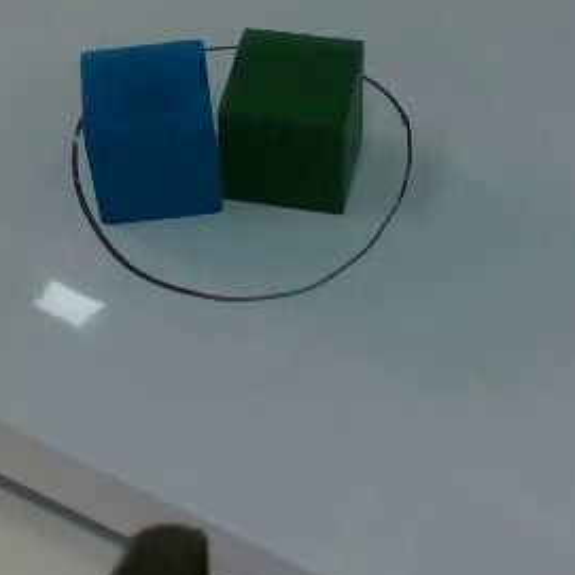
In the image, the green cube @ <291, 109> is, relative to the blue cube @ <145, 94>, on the right.
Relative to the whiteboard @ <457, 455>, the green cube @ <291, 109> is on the left in the image.
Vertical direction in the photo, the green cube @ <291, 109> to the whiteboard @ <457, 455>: down.
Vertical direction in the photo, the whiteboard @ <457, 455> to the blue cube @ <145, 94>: up.
